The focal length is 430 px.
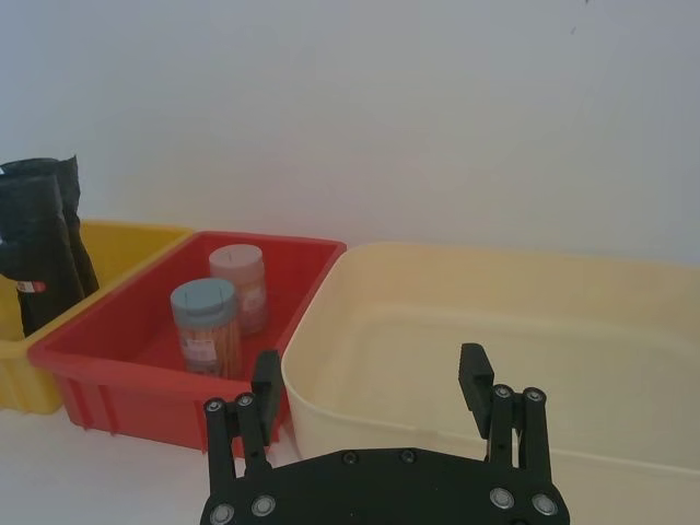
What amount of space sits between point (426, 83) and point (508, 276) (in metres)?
0.224

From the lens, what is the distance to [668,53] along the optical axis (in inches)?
16.14

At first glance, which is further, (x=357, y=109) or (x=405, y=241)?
(x=405, y=241)

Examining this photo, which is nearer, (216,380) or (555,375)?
(216,380)

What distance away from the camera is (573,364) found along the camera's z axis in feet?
1.294

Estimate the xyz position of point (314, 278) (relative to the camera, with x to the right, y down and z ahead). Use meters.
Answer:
(-0.040, 0.019, 0.487)

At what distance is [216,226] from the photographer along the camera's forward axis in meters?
0.595

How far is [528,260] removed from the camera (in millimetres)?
436

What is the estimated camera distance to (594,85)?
433 mm

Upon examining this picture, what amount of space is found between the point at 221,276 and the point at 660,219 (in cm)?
47.0

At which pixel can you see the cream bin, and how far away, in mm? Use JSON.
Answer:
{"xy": [493, 316], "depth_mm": 457}

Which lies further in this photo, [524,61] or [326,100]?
[326,100]

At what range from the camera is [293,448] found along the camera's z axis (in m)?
0.312

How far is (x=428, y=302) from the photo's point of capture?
468 mm

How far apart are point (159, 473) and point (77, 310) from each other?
0.492 feet

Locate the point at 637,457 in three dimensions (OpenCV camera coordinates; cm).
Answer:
(20.4, 14.0, 30.4)

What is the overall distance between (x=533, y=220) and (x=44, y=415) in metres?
0.513

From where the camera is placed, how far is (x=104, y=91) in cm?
54.8
